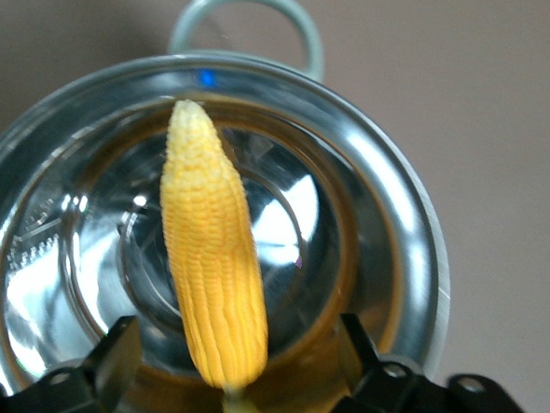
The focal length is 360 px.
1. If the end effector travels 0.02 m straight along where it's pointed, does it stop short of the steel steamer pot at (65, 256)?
yes
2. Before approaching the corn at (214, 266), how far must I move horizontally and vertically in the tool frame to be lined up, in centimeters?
It's 1.2 cm to the left and 2.3 cm up.
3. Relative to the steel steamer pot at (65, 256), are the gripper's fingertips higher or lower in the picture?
In the picture, the gripper's fingertips appear lower than the steel steamer pot at (65, 256).
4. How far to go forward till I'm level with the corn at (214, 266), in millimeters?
10 mm.
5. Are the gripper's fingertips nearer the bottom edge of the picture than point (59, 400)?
No.
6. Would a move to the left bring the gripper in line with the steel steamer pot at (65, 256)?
yes
